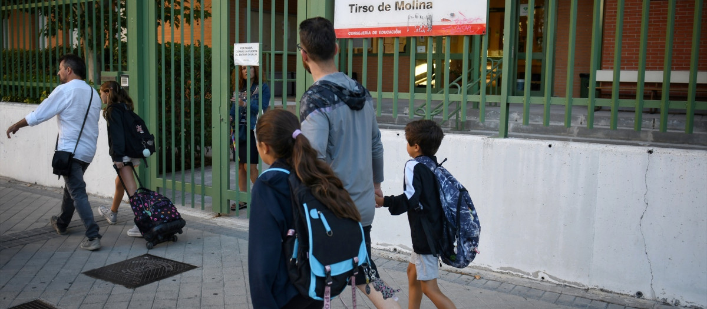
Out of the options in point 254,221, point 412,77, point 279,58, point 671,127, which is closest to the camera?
point 254,221

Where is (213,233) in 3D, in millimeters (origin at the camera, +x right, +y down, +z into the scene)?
(-1378, 778, 6277)

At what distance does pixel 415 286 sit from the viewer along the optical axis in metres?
3.71

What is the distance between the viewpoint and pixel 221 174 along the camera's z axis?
22.5 feet

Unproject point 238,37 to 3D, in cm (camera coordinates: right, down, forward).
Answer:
(-118, -120, 655)

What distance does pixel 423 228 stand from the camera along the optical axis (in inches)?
136

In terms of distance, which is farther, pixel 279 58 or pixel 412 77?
pixel 279 58

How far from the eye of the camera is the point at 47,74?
30.5 feet

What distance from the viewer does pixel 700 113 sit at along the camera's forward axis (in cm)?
1052

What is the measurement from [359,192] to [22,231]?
15.0 ft

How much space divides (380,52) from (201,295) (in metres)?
2.48

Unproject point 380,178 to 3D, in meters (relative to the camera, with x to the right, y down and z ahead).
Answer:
(0.15, 0.13, 3.47)

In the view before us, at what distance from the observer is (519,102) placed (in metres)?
4.98

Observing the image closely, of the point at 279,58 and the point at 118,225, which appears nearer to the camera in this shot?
the point at 118,225

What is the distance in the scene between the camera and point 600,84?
1338cm

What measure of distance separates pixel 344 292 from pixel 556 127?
249 inches

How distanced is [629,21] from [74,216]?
1145cm

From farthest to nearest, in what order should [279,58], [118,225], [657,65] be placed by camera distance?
1. [279,58]
2. [657,65]
3. [118,225]

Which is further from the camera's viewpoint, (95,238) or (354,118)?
(95,238)

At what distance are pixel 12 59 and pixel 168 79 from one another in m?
2.13

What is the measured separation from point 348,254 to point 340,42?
153 inches

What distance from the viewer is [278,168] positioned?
2.53 m

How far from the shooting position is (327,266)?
2.45m
